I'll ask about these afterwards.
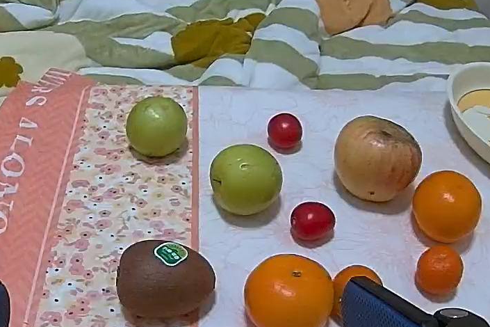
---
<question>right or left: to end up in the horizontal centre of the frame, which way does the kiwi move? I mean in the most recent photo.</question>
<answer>right</answer>
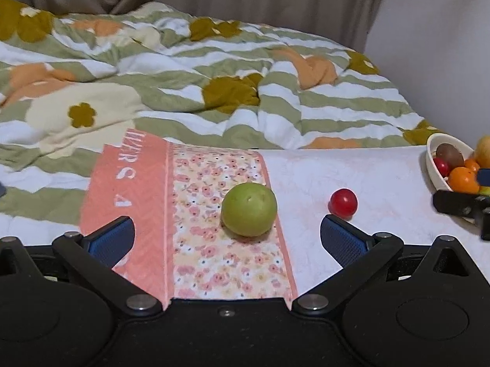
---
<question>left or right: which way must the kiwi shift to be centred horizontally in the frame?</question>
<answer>left</answer>
